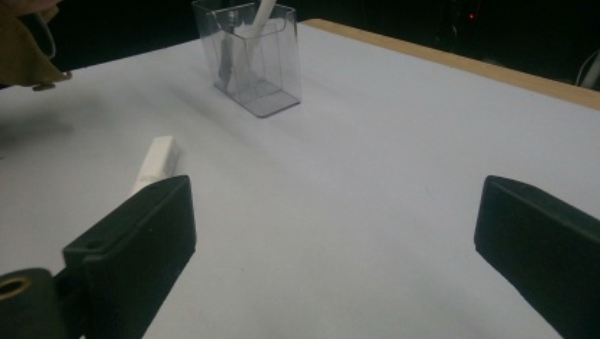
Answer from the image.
Where along the depth axis is the spot at pixel (236, 38), counting from the camera?
(A) 0.194 m (B) 0.081 m (C) 0.125 m (D) 0.299 m
Answer: D
Please tell me the depth of the spot at pixel (245, 248) as seen from the camera.
(A) 0.214 m (B) 0.120 m
Answer: A
Check if the spot at pixel (12, 13) is closer to camera than the spot at pixel (328, 9).
(A) Yes (B) No
Answer: A
